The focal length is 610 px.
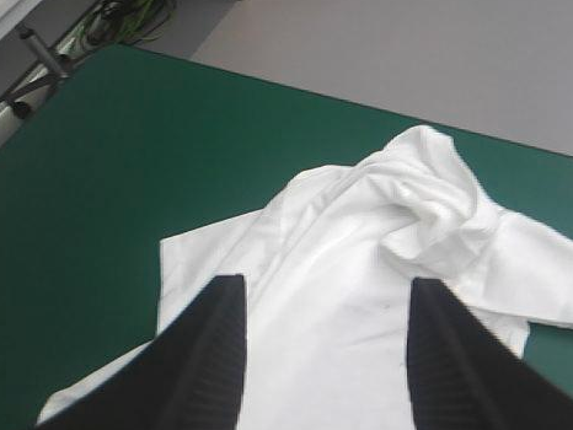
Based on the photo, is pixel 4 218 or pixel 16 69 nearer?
pixel 4 218

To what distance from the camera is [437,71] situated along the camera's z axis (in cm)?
167.6

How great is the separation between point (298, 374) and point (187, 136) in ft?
1.119

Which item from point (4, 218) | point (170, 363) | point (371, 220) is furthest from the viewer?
point (4, 218)

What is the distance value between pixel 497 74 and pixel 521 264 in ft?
4.032

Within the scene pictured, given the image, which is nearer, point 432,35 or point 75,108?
point 75,108

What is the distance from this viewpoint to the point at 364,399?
51.2cm

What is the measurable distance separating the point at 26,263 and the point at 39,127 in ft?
0.746

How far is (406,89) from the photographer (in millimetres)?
1676

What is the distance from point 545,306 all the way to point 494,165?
0.538 ft

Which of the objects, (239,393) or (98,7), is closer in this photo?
(239,393)

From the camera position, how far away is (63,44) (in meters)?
2.344

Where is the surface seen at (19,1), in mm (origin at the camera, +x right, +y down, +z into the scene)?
(-670, -537, 1535)

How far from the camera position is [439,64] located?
168.8 centimetres

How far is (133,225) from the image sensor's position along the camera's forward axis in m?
0.696

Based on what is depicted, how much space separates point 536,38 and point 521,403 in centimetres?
176.9

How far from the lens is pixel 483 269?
525mm

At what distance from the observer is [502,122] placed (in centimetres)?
150.8

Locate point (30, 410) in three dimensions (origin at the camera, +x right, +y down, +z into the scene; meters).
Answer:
(-0.237, 0.180, 0.604)

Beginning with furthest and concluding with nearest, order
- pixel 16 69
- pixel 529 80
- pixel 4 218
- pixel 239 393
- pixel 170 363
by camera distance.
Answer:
pixel 16 69 → pixel 529 80 → pixel 4 218 → pixel 239 393 → pixel 170 363

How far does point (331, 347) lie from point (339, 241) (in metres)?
0.094

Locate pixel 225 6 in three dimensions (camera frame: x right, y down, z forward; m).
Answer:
(-0.225, -0.766, 2.194)

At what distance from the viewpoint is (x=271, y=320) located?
570mm
